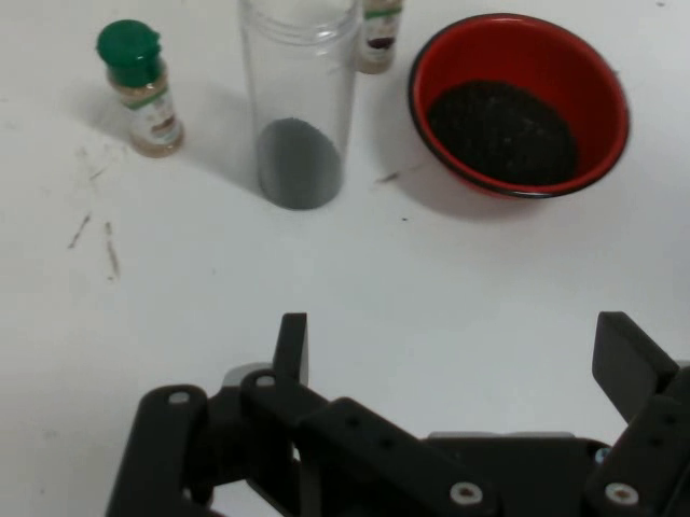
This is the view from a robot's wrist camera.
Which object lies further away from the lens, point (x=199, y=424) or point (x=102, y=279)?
point (x=102, y=279)
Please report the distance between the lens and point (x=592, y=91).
474 mm
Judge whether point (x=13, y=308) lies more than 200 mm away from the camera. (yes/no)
yes
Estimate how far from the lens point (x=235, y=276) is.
446 mm
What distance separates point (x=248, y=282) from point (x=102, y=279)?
96 mm
